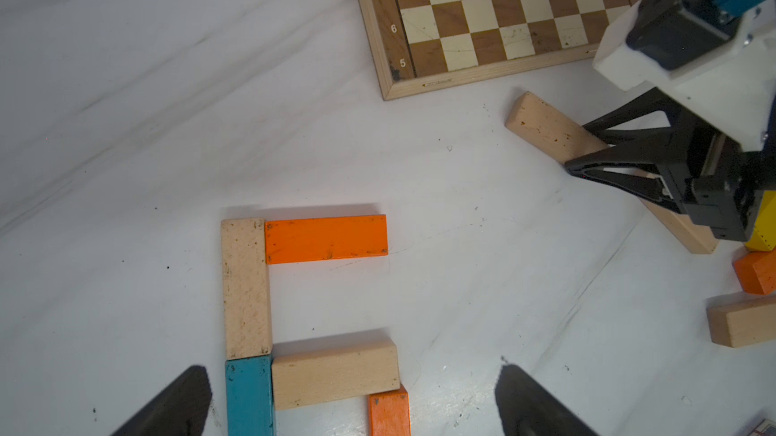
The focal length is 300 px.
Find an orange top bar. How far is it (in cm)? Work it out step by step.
Pixel: (312, 239)
Opposite edges: (266, 243), (386, 234)
Span in pixels = sqrt((386 - 266)^2 + (243 - 234)^2) = 120 px
Physical span ≈ 8.8 cm
Depth = focal length * physical span / span in pixels = 300 * 8.8 / 120 = 22.0 cm
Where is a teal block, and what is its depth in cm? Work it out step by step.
Pixel: (246, 372)
Opposite edges: (227, 424), (274, 422)
Span in pixels = sqrt((274 - 227)^2 + (424 - 422)^2) = 47 px
Physical span ≈ 3.0 cm
Depth = focal length * physical span / span in pixels = 300 * 3.0 / 47 = 19.1 cm
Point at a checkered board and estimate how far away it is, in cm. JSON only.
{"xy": [471, 15], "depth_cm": 23.5}
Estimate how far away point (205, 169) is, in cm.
22.6
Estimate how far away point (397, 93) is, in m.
0.24
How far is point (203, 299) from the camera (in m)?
0.22
